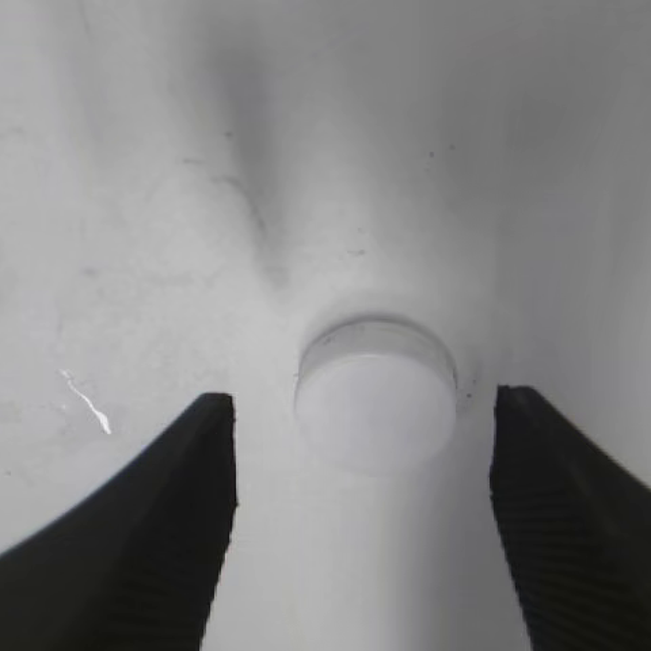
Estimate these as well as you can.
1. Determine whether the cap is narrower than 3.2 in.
yes
